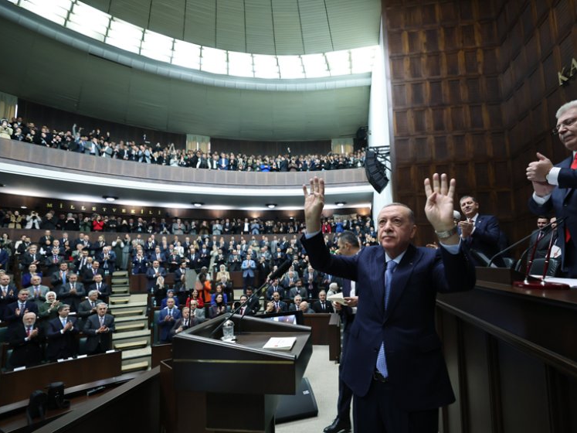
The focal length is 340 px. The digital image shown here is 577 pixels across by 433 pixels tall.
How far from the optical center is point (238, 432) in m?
1.72

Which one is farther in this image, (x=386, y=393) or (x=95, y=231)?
(x=95, y=231)

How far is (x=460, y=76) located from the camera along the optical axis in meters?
7.03

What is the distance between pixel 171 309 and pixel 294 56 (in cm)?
1149

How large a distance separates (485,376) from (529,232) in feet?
17.7

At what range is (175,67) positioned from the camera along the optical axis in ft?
45.9

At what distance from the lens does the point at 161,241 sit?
13195 mm

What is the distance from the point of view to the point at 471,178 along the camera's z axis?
22.2 feet

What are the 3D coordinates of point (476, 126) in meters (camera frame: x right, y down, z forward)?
(3.85, -1.84, 6.85)

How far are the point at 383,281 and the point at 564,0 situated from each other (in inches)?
228

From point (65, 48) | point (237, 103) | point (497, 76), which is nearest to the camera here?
point (497, 76)

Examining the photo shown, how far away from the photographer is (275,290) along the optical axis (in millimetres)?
8093

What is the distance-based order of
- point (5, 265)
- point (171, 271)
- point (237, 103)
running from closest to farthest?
1. point (5, 265)
2. point (171, 271)
3. point (237, 103)

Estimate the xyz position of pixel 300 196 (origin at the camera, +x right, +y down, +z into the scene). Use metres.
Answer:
(0.56, -0.94, 15.81)

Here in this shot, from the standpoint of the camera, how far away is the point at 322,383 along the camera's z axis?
409 centimetres

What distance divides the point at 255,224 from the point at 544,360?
14.1m

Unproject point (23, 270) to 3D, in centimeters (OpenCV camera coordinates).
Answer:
(-602, 122, 812)

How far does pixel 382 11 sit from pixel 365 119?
28.7 ft

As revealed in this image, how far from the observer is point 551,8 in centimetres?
493

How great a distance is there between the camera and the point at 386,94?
8.02 m

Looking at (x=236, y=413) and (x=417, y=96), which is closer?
(x=236, y=413)

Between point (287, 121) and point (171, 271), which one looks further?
point (287, 121)

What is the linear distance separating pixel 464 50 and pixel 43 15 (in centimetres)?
1281
